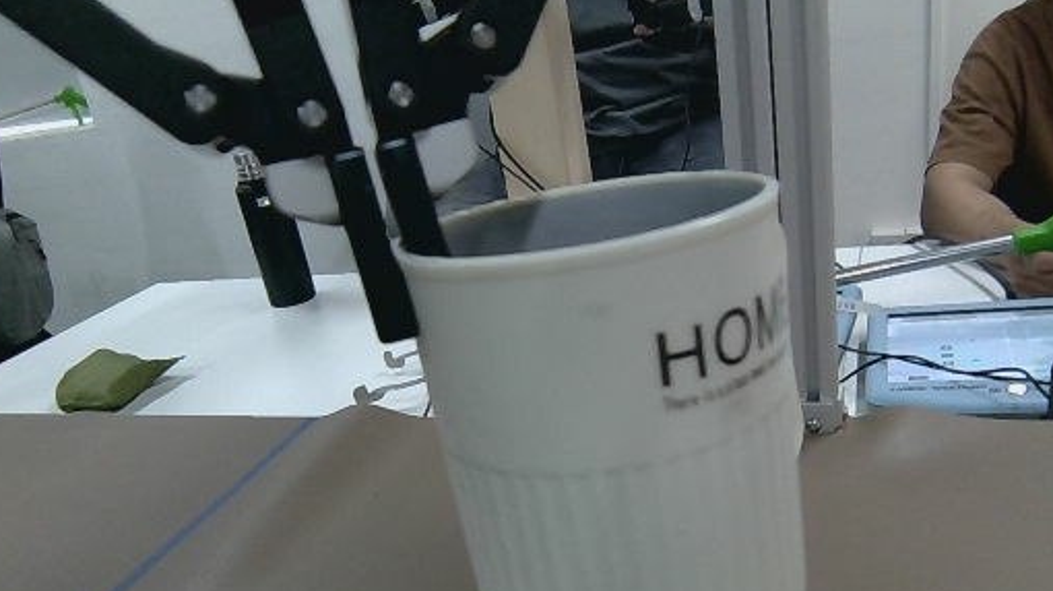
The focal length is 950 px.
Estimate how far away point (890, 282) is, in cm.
113.5
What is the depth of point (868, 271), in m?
1.034
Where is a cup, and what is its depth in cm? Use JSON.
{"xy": [630, 461], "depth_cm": 25.4}
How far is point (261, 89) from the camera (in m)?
0.235
